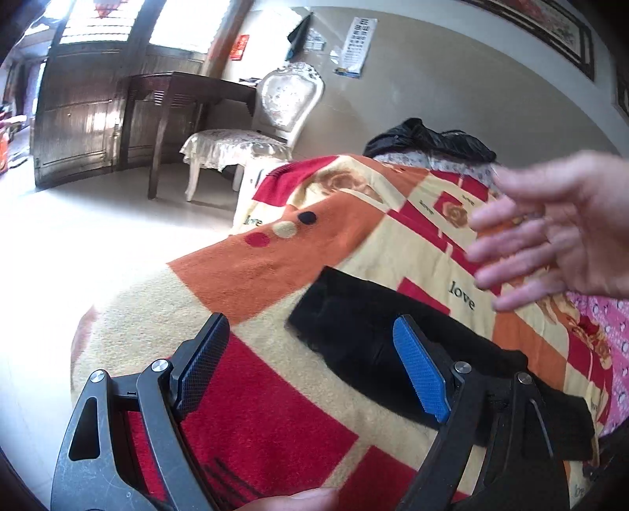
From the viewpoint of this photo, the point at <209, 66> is 59.8 in away.
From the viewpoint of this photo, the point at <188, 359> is 2.9 in away.
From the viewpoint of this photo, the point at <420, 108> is 44.2 in away.
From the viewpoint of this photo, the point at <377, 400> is 6.5 in away.
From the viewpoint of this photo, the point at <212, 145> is 42.8 in away.
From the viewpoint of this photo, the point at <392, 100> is 46.6 in away.
